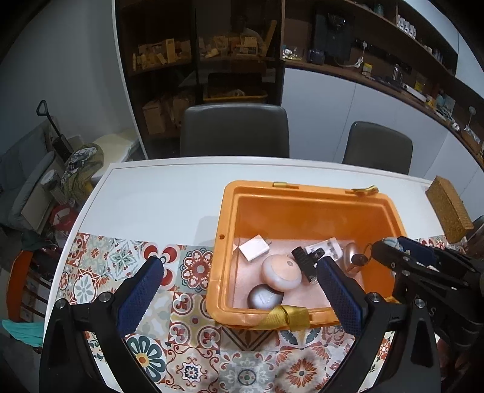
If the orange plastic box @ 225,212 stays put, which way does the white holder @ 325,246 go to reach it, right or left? left
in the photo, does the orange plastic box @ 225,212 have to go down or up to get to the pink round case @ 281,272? down
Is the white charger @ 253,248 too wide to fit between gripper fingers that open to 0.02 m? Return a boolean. true
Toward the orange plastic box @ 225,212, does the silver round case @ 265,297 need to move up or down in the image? up
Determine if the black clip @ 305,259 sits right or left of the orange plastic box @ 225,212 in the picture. right
